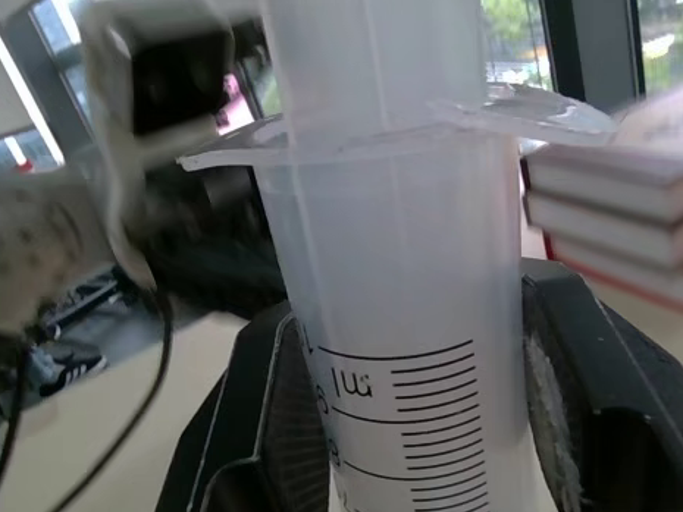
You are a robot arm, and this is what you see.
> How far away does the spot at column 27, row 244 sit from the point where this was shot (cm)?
25.0 centimeters
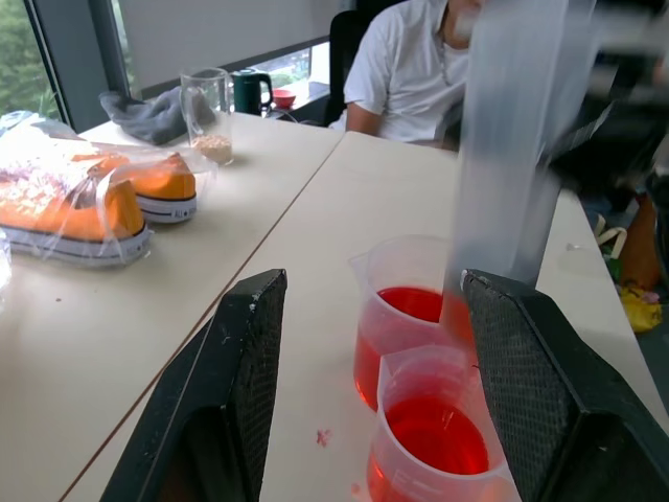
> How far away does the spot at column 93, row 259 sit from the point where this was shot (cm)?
39.1 centimeters
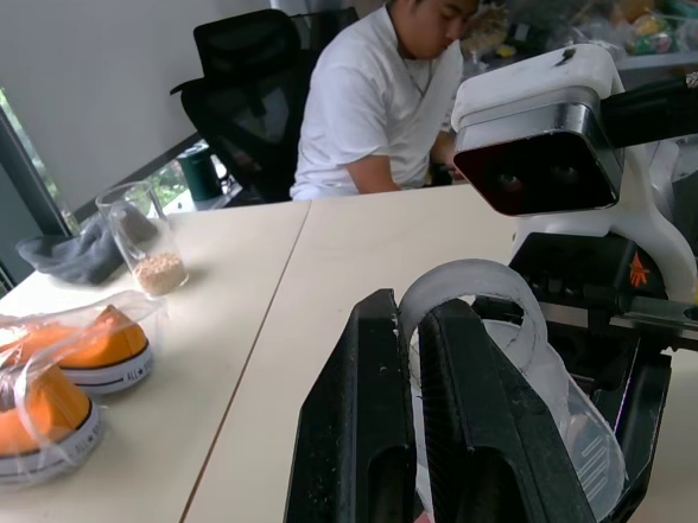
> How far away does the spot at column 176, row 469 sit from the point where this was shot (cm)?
34.8 centimeters
